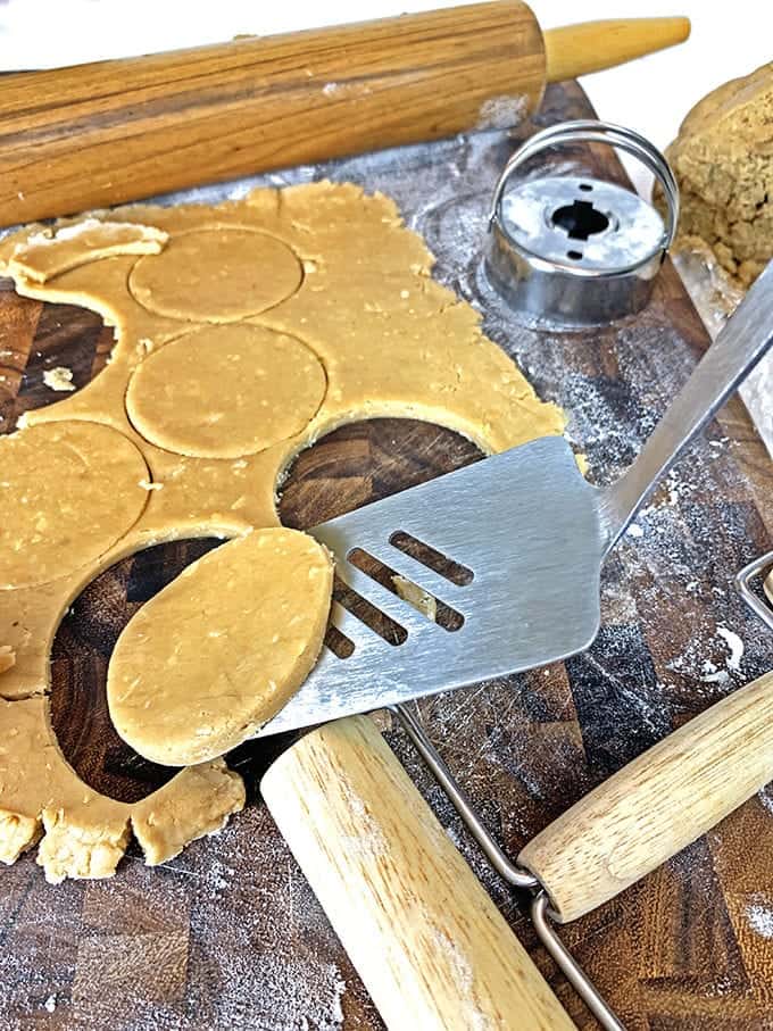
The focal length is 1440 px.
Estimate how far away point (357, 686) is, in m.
0.405
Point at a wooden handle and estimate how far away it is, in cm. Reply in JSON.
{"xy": [607, 43], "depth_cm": 63.3}
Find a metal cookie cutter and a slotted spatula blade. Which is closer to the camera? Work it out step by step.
Metal cookie cutter: at (579, 232), depth ≈ 55.0 cm
Slotted spatula blade: at (495, 603), depth ≈ 41.5 cm
Compare the depths: 41.5 < 55.0
Answer: slotted spatula blade
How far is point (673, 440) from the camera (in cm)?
40.2
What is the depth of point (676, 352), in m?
0.529
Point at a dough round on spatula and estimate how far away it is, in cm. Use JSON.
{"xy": [221, 646], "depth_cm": 41.3}
